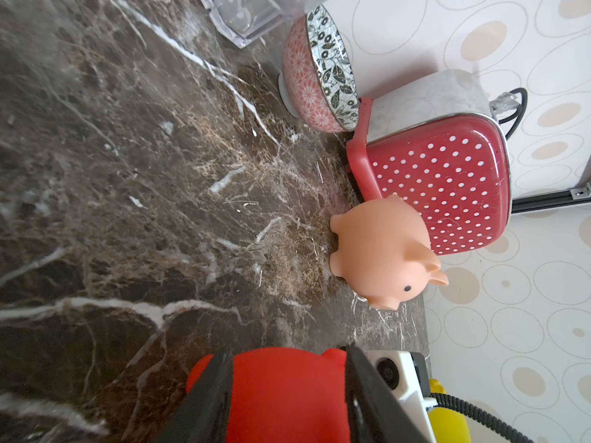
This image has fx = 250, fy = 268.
The physical width of the pale pink piggy bank at <381, 249> comes out to 110 millimetres.
The yellow piggy bank at <447, 421> appears at a camera distance of 301 millimetres.
